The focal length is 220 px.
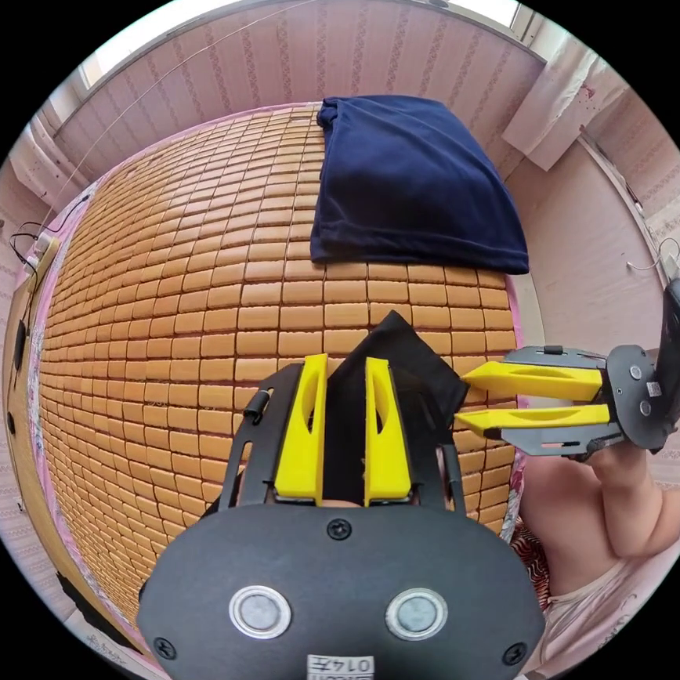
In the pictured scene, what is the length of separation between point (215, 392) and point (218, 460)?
6.6 cm

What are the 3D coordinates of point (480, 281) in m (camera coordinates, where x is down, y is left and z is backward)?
(-0.066, -0.153, -0.209)

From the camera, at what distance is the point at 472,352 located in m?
0.193

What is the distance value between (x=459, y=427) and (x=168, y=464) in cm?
30.5

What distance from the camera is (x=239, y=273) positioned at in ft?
0.697

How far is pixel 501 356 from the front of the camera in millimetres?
192

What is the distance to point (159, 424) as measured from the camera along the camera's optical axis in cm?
18.0

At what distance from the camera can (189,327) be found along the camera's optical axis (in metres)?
0.203

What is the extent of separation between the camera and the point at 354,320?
0.654 ft

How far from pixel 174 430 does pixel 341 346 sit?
0.195 metres

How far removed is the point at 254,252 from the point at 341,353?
0.143 metres

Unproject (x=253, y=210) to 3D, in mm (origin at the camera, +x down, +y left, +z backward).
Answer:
(-159, 106, -233)

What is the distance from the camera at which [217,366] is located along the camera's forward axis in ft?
0.633

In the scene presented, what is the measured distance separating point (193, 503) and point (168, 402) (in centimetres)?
11.0

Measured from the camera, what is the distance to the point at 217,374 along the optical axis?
0.627 ft

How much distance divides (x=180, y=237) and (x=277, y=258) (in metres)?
0.156

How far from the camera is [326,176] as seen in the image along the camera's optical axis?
0.191 m

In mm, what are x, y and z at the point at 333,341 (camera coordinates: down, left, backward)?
(2, 6, -196)
